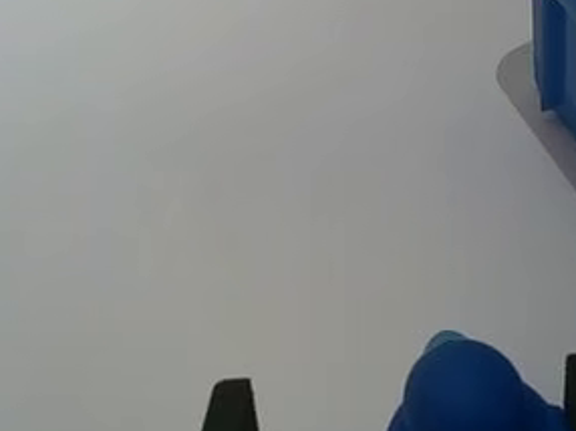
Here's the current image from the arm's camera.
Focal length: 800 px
(1) How far is the point at (327, 411) from me, looking through this camera (cm)? Just the number.
Solution: 21.0
(2) How far is the point at (71, 317) from me, looking through this camera (cm)? Just the number.
Solution: 23.7
(3) How far is the point at (423, 95) from me, looking through this camera (cm)? Just the number.
Solution: 25.8
(4) How far is the point at (276, 309) from me, looking through this camera (cm)? Just the number.
Solution: 22.8
(5) How far is the point at (129, 13) from me, looking through this camera (cm)? Just the number.
Solution: 30.7
(6) How far is the point at (538, 154) from me, looking through this camera (cm)? Just the number.
Solution: 23.8
